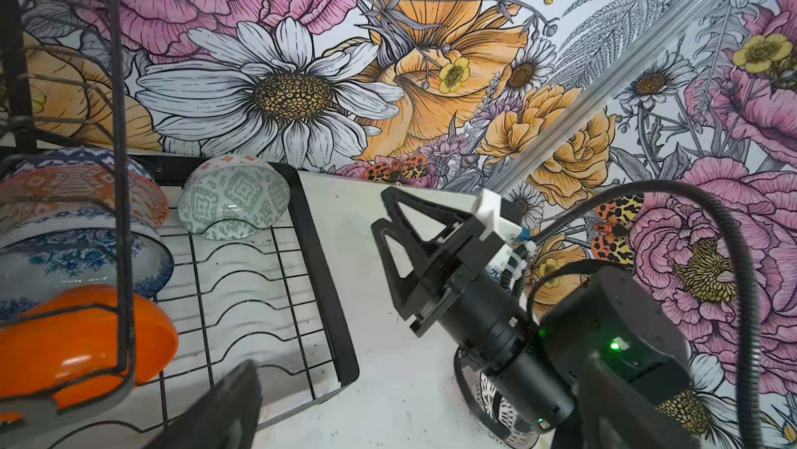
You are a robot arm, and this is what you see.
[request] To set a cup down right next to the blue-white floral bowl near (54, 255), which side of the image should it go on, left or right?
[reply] left
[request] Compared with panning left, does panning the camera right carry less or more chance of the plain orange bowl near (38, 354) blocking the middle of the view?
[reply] less
